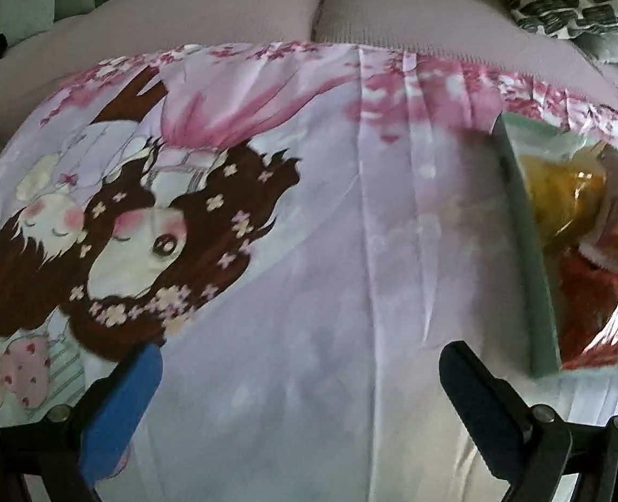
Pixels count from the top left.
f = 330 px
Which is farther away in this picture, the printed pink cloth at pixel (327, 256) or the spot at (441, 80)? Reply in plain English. The farther one is the spot at (441, 80).
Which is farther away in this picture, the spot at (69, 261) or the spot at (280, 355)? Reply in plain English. The farther one is the spot at (69, 261).
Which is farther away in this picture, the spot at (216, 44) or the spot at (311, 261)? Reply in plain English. The farther one is the spot at (216, 44).
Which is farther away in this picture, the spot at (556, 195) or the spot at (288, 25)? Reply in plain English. The farther one is the spot at (288, 25).
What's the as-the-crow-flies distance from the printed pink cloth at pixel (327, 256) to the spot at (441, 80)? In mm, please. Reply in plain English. They're about 255 millimeters apart.
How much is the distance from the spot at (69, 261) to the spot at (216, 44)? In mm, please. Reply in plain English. ~370 millimeters
